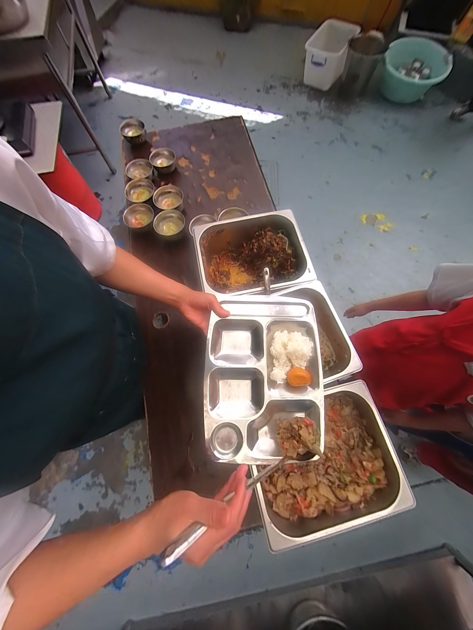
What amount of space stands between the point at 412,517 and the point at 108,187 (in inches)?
127.76

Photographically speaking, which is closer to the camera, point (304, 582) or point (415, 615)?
point (415, 615)

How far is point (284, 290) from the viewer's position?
58.7cm

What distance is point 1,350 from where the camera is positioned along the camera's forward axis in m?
0.159

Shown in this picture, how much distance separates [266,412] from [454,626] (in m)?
1.355

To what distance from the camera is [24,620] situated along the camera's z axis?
0.216 metres

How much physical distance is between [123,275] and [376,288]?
1.637m

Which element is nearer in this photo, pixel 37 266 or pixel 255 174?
pixel 37 266

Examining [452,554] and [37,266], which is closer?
[37,266]

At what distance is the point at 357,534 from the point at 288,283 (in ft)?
4.970

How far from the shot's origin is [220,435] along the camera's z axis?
404mm

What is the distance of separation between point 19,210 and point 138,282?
0.237m

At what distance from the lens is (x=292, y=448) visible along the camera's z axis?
370 mm

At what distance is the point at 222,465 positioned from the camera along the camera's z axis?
1.855 feet

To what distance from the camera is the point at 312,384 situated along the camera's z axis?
1.464 ft

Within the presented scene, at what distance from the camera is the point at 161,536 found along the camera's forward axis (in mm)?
238

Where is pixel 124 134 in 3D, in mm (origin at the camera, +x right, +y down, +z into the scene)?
(-521, -841, 948)

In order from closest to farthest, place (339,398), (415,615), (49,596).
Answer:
(49,596)
(339,398)
(415,615)

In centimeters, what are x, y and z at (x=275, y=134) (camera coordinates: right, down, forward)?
(38.3, -176.2, 198.0)

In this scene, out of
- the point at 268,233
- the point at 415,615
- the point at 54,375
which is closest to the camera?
the point at 54,375

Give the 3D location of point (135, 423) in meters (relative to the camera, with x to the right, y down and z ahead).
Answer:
(-0.636, 0.682, 1.276)

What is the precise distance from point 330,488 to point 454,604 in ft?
3.822

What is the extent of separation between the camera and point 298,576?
1.025 m
